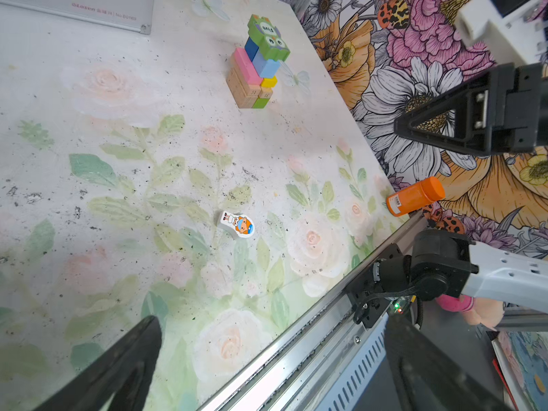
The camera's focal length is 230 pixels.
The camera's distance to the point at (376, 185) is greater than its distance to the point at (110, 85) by 27.5 cm.
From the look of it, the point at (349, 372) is 34.4 cm from the camera.
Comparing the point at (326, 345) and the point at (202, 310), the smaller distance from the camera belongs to the point at (202, 310).
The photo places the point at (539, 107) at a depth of 17.8 cm.
